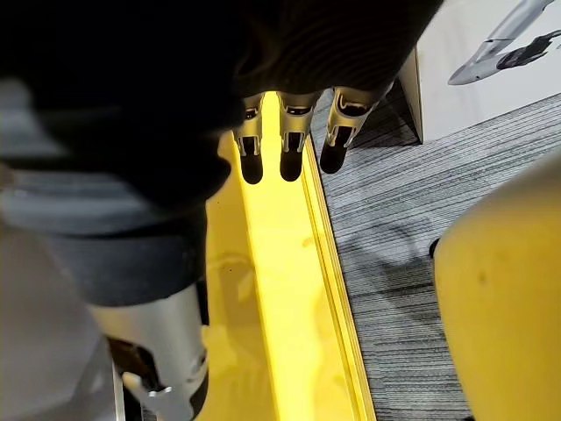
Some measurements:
The depth at the spot at (343, 235) is 0.580 meters.
The spot at (513, 60) lies at roughly 0.302 meters from the camera.
Between the spot at (443, 40) and the spot at (253, 235), the object deeper in the scene is the spot at (253, 235).
The depth of the spot at (546, 224) is 0.099 meters.
The spot at (443, 40) and the spot at (370, 222) sit about 0.346 meters from each other.
Looking at the spot at (536, 280) and the spot at (370, 222), what sits nearer the lens is the spot at (536, 280).
